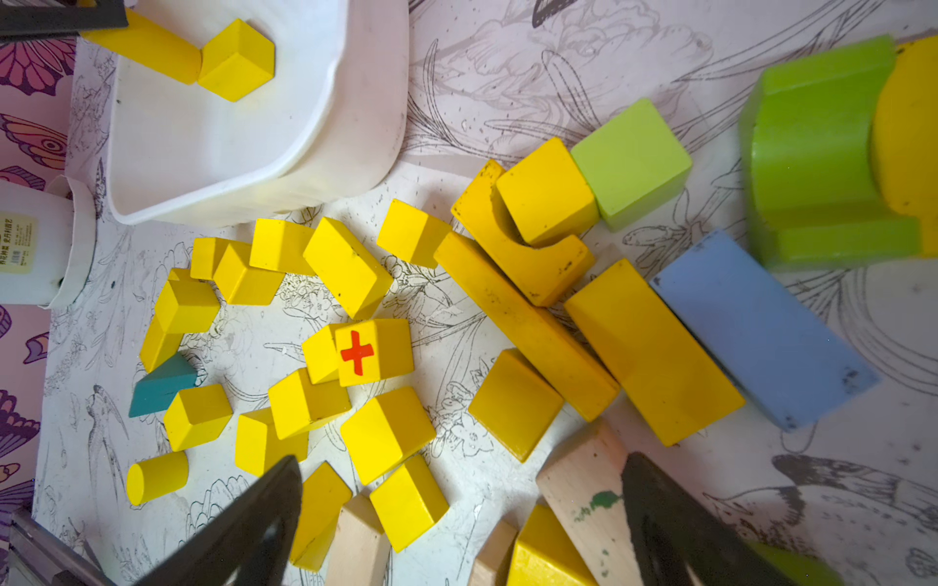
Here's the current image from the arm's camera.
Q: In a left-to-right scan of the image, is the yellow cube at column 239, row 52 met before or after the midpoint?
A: before
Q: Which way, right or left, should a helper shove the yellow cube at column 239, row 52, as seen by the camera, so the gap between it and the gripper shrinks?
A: right
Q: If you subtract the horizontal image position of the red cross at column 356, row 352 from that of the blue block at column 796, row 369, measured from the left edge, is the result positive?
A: yes
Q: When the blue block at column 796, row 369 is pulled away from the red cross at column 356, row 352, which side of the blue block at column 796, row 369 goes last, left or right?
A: left
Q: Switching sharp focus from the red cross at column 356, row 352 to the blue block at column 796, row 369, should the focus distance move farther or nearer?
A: nearer
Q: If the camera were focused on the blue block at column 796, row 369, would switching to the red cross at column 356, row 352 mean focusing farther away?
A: yes
